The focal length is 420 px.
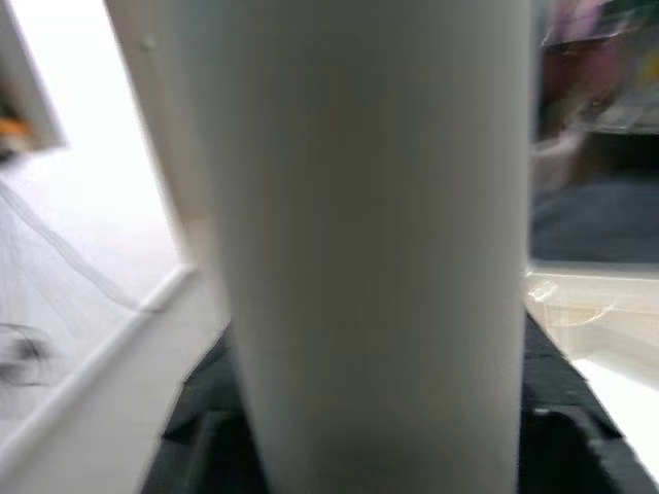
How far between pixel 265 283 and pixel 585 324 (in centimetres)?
31.5

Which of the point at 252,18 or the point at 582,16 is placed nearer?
the point at 252,18

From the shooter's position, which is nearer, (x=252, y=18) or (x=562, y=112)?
(x=252, y=18)

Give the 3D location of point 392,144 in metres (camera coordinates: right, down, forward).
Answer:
(0.009, -0.012, 0.055)

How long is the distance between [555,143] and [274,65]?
1018 mm

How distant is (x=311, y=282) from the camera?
0.061m

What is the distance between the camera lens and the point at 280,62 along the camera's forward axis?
5.4 cm

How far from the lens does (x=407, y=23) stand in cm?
5.1

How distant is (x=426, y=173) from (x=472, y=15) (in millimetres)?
20

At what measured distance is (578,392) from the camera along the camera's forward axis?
62mm

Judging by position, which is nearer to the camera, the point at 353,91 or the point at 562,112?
the point at 353,91

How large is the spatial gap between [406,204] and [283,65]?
0.024 meters

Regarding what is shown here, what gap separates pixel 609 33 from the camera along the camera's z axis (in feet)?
2.806

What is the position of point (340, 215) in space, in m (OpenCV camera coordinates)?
(0.002, -0.003, 0.057)

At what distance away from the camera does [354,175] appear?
0.183 feet

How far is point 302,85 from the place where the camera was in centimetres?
5.4

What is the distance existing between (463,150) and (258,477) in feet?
0.181

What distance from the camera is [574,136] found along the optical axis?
865 mm

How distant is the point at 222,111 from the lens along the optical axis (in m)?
0.056

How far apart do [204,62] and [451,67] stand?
1.27 inches

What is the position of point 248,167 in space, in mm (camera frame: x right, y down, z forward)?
(-11, -10, 58)
